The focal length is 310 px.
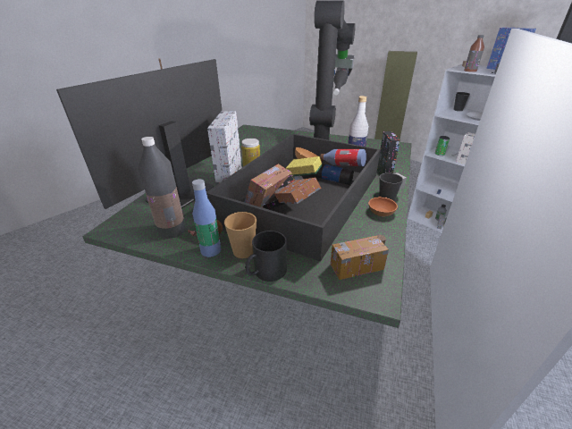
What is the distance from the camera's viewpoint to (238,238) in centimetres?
85.0

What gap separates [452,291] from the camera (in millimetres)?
1387

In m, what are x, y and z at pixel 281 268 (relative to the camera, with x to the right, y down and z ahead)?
(-0.013, 0.142, 0.817)

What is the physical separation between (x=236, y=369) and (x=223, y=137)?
1074 millimetres

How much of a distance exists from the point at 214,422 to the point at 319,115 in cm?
136.9

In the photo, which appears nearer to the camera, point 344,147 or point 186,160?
point 186,160

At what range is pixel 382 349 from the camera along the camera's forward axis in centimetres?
153.9

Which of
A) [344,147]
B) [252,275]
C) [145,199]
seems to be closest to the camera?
[252,275]

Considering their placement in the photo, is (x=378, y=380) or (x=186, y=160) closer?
(x=186, y=160)

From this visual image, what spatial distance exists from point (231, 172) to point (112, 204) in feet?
1.292

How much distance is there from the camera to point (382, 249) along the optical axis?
2.687 ft

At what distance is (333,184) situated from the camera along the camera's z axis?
1.260 m

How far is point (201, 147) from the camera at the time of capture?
123.1 cm

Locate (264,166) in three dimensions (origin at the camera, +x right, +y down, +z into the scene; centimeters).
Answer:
(-8.8, -19.1, 124.8)

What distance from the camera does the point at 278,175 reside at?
3.501 feet

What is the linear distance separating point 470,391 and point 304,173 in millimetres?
888

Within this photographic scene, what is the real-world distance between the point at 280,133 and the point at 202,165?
542mm

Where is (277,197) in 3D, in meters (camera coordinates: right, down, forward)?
(-0.029, -0.056, 1.047)

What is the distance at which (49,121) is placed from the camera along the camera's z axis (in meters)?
2.280

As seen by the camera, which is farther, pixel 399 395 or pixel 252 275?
pixel 399 395

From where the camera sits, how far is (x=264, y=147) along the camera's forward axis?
1.603m

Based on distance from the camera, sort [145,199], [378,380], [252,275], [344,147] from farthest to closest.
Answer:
[378,380] → [344,147] → [145,199] → [252,275]

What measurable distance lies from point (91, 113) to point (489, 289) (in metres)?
1.284
